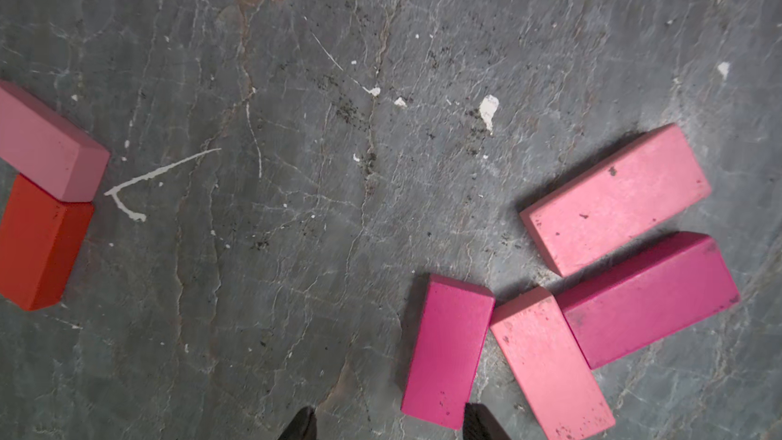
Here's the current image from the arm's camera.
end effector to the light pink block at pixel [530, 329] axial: 4.1cm
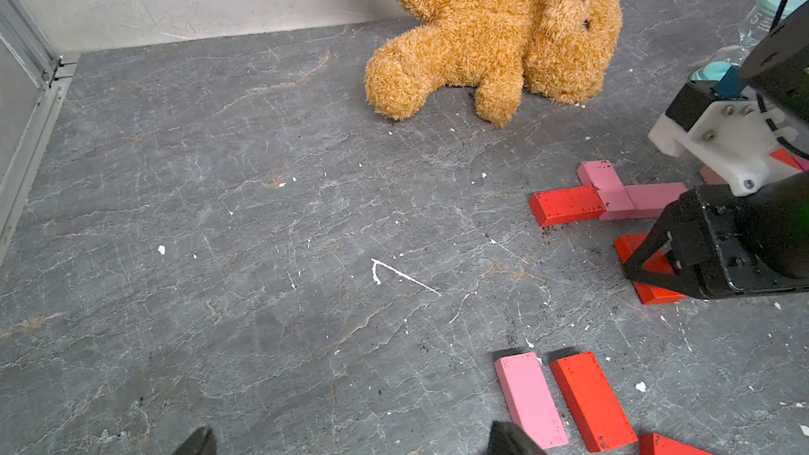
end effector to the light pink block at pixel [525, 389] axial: 12.7cm
